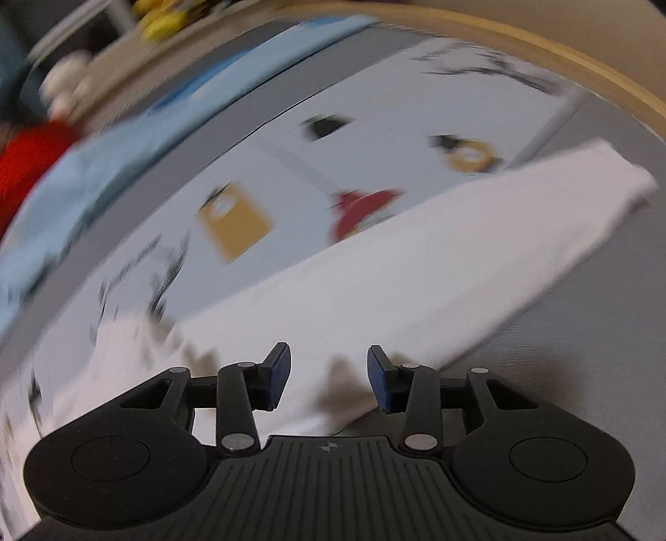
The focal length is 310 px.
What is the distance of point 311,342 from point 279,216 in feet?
0.479

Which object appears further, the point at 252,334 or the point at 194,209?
the point at 194,209

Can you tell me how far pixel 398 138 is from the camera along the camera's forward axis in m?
0.335

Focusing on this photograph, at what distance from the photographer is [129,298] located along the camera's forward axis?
33.4 cm

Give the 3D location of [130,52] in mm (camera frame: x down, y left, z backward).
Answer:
(-891, 787, -782)

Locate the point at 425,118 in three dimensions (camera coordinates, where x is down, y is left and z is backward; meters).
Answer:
(-0.203, -0.120, -0.343)

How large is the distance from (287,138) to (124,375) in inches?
14.26

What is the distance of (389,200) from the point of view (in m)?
0.293

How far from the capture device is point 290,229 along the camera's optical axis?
1.016 ft

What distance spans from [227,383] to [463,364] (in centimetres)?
17.6

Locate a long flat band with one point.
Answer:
(416, 266)

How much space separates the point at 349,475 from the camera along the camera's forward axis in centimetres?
4.9

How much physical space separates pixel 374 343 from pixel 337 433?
7.3cm

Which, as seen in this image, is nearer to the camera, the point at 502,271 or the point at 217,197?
the point at 502,271

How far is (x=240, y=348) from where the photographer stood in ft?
0.852

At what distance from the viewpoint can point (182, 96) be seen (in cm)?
62.0

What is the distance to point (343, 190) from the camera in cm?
31.7

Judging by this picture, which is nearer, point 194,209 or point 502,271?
point 502,271
